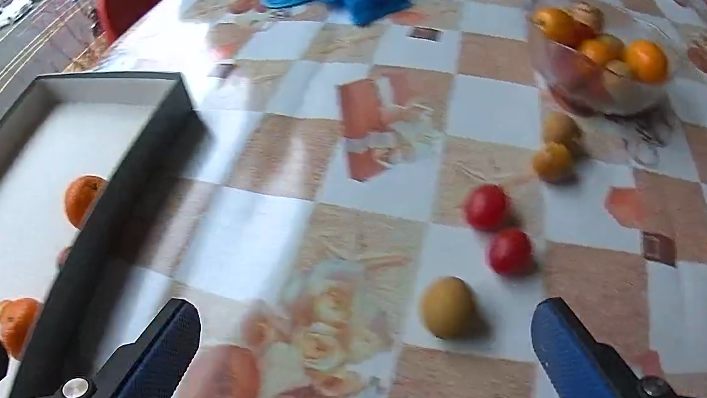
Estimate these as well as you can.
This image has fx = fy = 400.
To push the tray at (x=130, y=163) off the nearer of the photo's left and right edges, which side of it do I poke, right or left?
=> right
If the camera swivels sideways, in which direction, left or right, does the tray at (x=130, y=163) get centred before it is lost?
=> left
